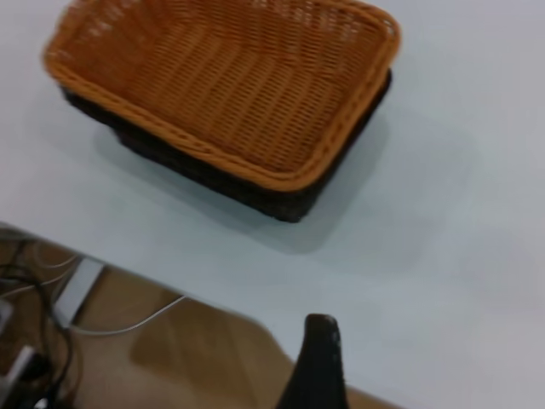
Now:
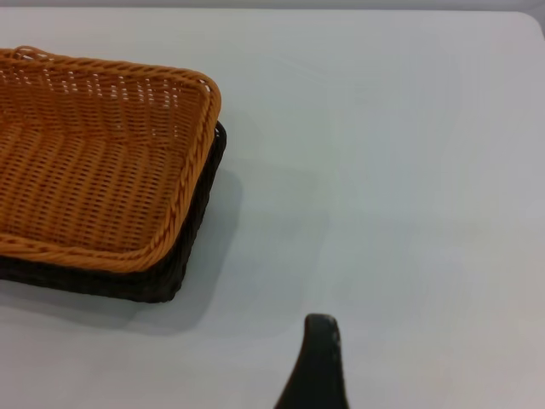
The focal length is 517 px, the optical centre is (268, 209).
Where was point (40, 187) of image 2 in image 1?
[210, 90]
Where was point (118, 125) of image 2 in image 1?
[292, 48]
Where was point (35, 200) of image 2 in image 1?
[204, 102]
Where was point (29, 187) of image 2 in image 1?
[201, 88]
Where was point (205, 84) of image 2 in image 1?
[389, 26]
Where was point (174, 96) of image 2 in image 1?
[353, 31]
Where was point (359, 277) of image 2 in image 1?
[486, 255]
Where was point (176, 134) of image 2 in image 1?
[343, 68]
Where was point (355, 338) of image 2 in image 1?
[463, 311]
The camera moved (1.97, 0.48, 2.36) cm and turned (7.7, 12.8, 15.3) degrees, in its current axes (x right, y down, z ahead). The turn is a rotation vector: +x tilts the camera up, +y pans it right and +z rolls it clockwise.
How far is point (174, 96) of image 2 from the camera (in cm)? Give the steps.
In image 1: (353, 31)
Lens distortion: small
With the camera's turn undone = (353, 31) rotated by (-7.7, -12.8, -15.3) degrees = (198, 105)
Shift in x = 198 − 174 = 24 px
Pixels from centre = 198 − 268 = -70 px
Depth = (focal length × move right − pixels from centre × move ahead) / shift = (517 × 1.97 − (-70) × 2.36) / 24 = (1018.49 − (-165.2)) / 24 = 1183.69 / 24 = 49.3 cm
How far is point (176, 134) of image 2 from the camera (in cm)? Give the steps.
In image 1: (343, 68)
Lens distortion: small
With the camera's turn undone = (343, 68) rotated by (-7.7, -12.8, -15.3) degrees = (198, 141)
Shift in x = 198 − 176 = 22 px
Pixels from centre = 198 − 268 = -70 px
Depth = (focal length × move right − pixels from centre × move ahead) / shift = (517 × 1.97 − (-70) × 2.36) / 22 = (1018.49 − (-165.2)) / 22 = 1183.69 / 22 = 53.8 cm
